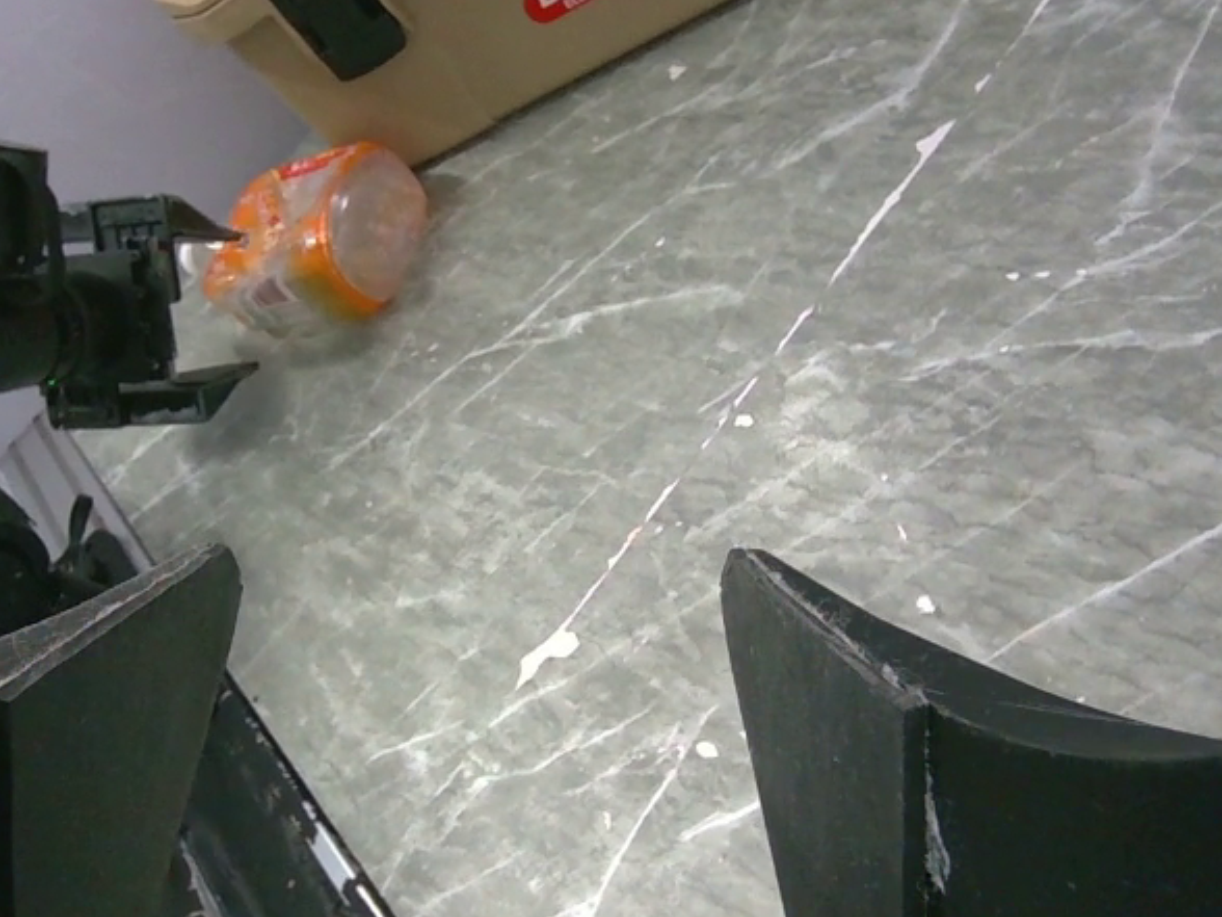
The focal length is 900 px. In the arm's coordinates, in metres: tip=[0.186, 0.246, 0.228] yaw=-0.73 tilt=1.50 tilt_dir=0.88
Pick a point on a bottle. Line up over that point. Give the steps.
Bottle: at (321, 233)
Going straight down, the gripper lands at: (829, 834)
Error right in the picture: about -0.210 m
Error up in the picture: about 0.344 m
Picture right, in the arm's axes = (cos(yaw), sin(yaw)) = (cos(-0.73), sin(-0.73)) = (0.745, -0.667)
Picture up, in the arm's axes = (-sin(yaw), cos(yaw)) = (0.667, 0.745)
Move = error right * picture right + error up * picture up = -0.210 * (0.745, -0.667) + 0.344 * (0.667, 0.745) = (0.073, 0.396) m
New position = tip + move = (0.186, 0.246) + (0.073, 0.396) = (0.259, 0.642) m
Length of the move = sqrt(0.073^2 + 0.396^2) = 0.403 m
Already lined up (within 0.02 m)? 0.403 >= 0.02, so no
